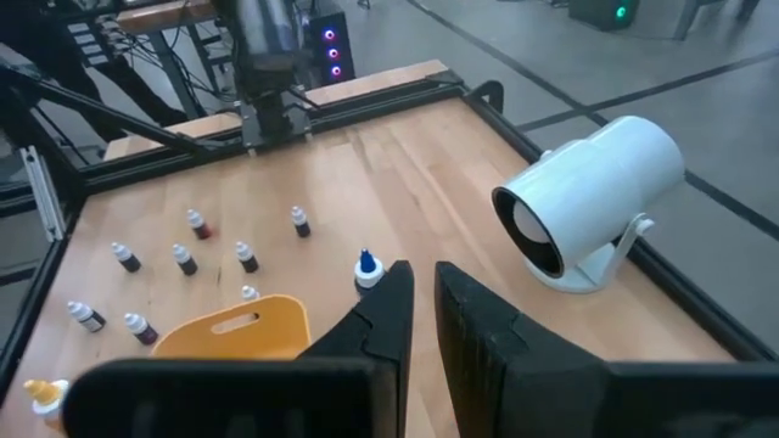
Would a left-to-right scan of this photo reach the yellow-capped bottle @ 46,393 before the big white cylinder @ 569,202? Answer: yes
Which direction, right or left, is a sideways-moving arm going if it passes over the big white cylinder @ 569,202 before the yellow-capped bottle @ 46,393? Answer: left
